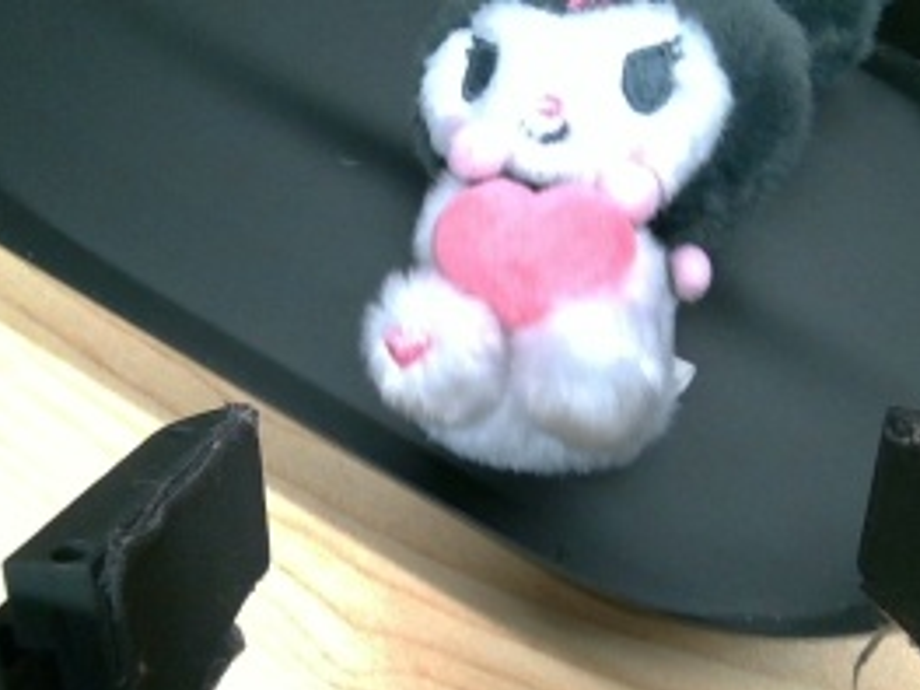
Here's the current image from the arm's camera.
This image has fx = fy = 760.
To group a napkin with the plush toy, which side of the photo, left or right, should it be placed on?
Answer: right
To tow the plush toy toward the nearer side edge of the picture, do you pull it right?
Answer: yes
